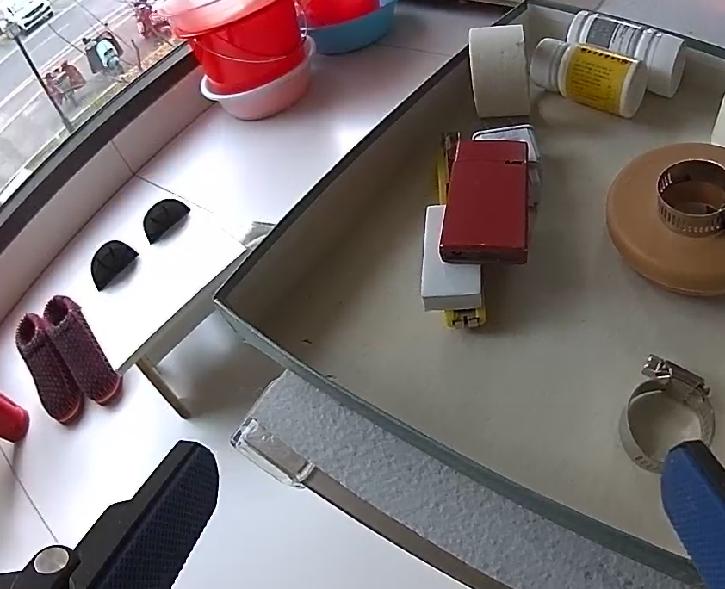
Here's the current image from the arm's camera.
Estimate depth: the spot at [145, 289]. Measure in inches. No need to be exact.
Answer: About 31 in
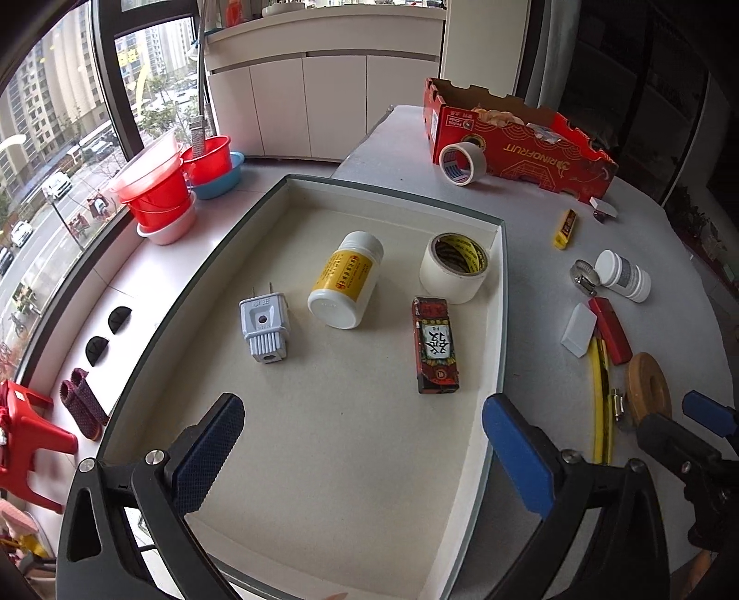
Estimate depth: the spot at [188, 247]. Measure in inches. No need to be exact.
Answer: About 40 in
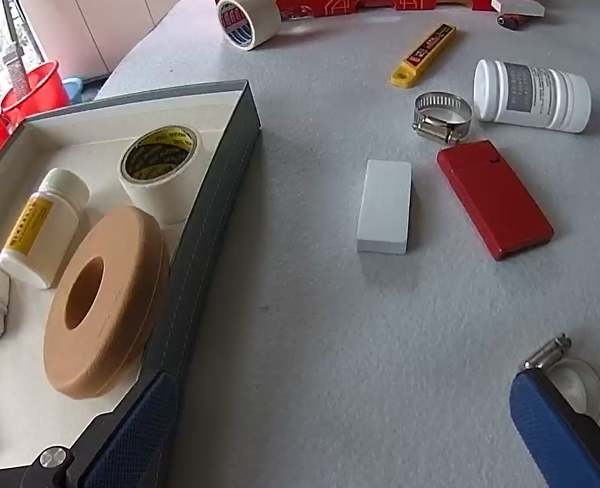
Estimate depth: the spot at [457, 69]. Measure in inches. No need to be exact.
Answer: About 10 in
